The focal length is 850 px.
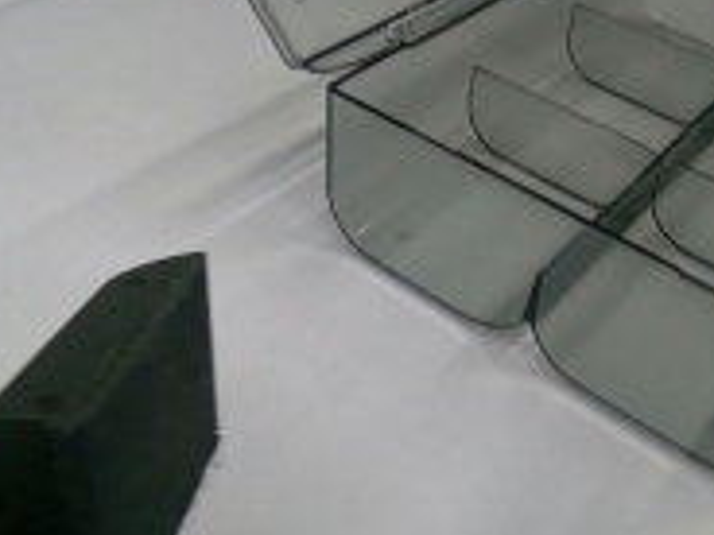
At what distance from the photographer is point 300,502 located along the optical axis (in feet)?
0.548

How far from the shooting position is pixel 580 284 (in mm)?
169

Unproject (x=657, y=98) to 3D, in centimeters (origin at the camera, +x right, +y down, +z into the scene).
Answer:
(10.2, -5.7, 27.8)

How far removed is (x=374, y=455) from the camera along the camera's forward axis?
0.575 ft

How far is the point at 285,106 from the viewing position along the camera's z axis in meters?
0.263

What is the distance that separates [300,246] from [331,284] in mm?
16

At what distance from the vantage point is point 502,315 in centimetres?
19.5

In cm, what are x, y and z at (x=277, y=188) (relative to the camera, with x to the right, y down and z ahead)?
(-2.1, -2.2, 23.5)

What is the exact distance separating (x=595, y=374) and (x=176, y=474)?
0.394 ft

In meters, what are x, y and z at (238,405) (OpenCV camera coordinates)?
(-0.025, 0.029, 0.183)

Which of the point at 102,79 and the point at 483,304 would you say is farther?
the point at 102,79

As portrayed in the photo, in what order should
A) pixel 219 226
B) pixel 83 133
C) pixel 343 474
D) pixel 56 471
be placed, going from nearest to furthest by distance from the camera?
pixel 56 471 < pixel 343 474 < pixel 219 226 < pixel 83 133

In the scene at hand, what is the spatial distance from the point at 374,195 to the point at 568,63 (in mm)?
121

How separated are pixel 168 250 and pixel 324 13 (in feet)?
0.230

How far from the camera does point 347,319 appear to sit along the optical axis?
7.93 inches

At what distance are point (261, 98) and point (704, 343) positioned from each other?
0.527ft

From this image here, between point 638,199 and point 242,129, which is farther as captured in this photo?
point 242,129

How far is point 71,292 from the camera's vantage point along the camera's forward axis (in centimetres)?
20.3

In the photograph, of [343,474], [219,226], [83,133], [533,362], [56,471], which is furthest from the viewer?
[83,133]

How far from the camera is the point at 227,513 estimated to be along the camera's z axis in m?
0.164

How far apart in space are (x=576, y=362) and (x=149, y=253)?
0.107 metres

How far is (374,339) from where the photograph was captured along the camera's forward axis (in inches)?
7.80
